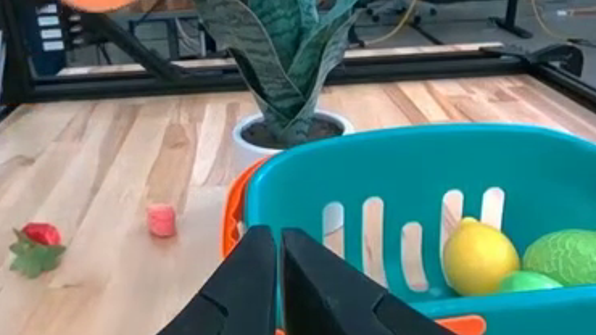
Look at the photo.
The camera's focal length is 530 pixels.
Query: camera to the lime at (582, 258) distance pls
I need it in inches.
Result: It's roughly 10.6 in from the lens.
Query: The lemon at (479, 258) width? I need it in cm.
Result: 3.8 cm or so.
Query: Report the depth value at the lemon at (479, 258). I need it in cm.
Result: The lemon at (479, 258) sits about 28.7 cm away.
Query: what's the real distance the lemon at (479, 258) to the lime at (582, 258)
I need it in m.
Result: It comes to 0.049 m.
